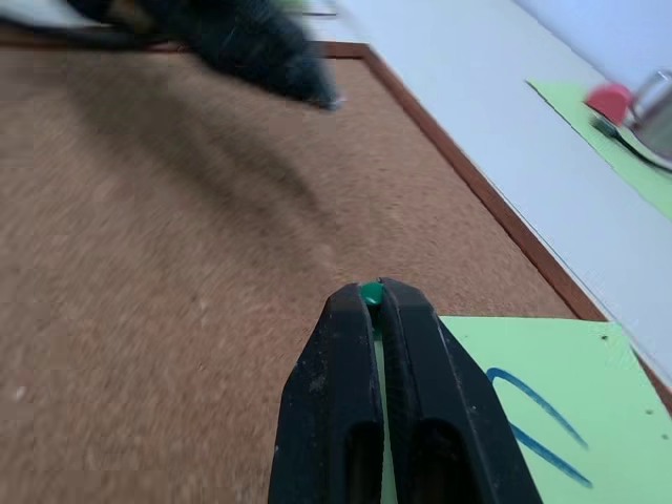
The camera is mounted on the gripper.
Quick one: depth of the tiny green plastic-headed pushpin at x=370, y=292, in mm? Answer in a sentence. The depth of the tiny green plastic-headed pushpin at x=370, y=292 is 92mm.
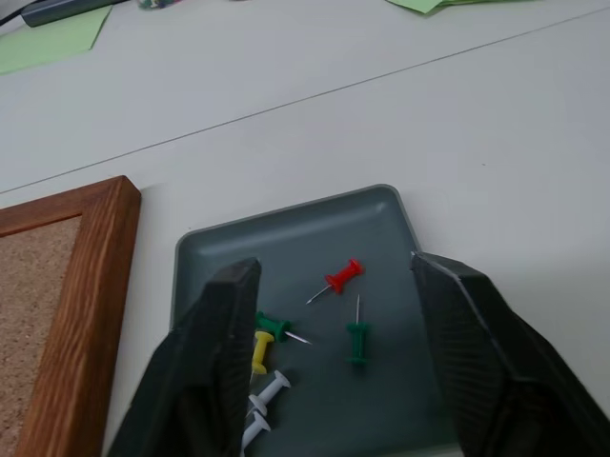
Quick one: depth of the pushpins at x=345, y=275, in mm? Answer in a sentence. The depth of the pushpins at x=345, y=275 is 151mm.
